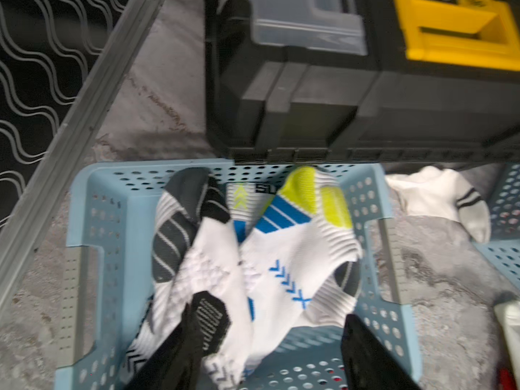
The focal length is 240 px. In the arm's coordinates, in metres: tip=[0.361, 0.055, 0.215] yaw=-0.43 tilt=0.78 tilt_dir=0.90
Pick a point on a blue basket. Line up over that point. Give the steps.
Blue basket: pixel (296, 386)
Spot straight below the gripper: (239, 294)
Offset right in the picture ~ 0.057 m
Offset up in the picture ~ -0.079 m
Picture right, in the arm's axes = (cos(yaw), sin(yaw)) = (cos(-0.43), sin(-0.43)) = (0.909, -0.417)
Picture up, in the arm's axes = (-sin(yaw), cos(yaw)) = (0.417, 0.909)
Move = offset right * picture right + offset up * picture up = 0.057 * (0.909, -0.417) + (-0.079) * (0.417, 0.909) = (0.019, -0.096) m
Goal = tip + move = (0.361, 0.055) + (0.019, -0.096) = (0.380, -0.041) m
Distance to move = sqrt(0.019**2 + (-0.096)**2) = 0.098 m
Lined up before moving (within 0.02 m)? 0.098 >= 0.02, so no
